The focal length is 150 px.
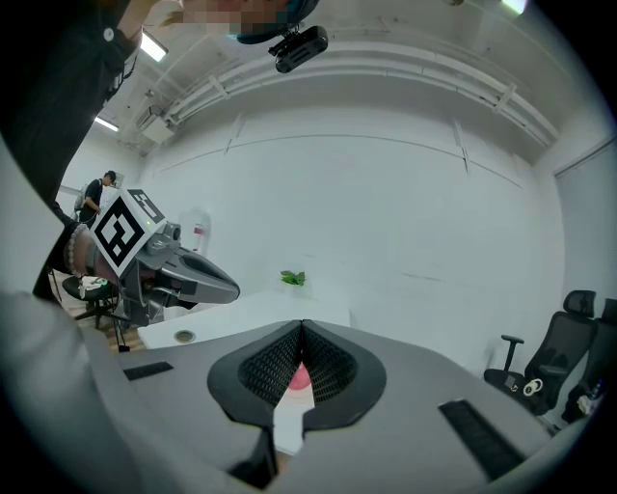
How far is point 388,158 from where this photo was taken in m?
0.918

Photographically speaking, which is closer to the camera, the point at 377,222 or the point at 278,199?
the point at 377,222

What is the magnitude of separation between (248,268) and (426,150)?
1.745m

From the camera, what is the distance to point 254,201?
1.176 meters

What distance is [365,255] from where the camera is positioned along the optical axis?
3.046ft

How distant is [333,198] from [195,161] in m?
1.929

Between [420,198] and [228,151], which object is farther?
[228,151]

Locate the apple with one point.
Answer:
(301,376)

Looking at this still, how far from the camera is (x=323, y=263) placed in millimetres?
996

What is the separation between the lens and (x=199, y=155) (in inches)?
58.77

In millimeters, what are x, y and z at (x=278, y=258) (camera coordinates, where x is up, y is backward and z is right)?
(-87, -1083, -220)

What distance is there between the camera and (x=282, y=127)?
1.180m

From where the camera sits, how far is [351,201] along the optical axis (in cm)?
97.2

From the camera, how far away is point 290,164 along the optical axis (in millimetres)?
1116

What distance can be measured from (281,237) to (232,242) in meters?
0.484

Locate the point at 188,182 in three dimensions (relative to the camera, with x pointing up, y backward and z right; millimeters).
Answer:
(828, -1494, -1541)

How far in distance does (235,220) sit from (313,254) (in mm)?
769

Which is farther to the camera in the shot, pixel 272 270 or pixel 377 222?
pixel 272 270
